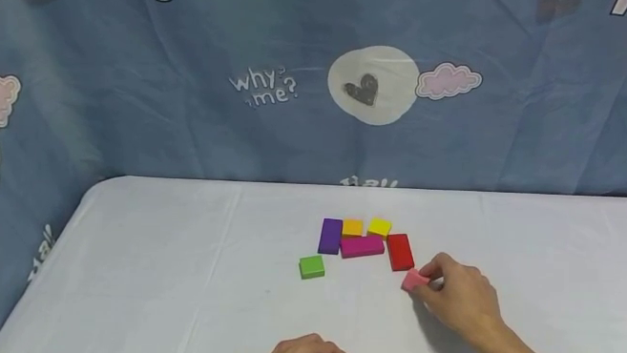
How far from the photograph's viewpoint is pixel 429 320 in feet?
1.879

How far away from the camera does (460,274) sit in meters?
0.518

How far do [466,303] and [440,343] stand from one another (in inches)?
3.63

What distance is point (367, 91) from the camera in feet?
2.000

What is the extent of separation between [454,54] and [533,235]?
327 millimetres

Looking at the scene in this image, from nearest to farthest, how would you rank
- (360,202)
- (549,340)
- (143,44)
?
(549,340) < (143,44) < (360,202)

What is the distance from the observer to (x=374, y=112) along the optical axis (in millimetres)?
641

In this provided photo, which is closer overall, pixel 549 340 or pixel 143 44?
pixel 549 340

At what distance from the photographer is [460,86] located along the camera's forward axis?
2.033 ft

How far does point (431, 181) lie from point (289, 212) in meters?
0.238

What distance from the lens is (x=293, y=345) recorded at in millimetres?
490

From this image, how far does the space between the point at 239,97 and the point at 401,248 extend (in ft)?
1.064

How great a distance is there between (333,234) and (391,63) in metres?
0.279

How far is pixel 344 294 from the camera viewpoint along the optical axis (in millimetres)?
608

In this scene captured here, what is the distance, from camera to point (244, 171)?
2.478 feet

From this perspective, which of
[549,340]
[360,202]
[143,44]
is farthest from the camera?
[360,202]

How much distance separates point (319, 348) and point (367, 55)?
383 mm

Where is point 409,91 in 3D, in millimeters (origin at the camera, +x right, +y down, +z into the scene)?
(132, -129, 620)

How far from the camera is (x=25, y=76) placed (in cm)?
63.9

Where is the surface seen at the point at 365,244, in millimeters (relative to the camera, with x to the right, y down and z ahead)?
(77, 110, 666)

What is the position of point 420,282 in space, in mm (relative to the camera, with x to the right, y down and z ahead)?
(141, 155, 590)
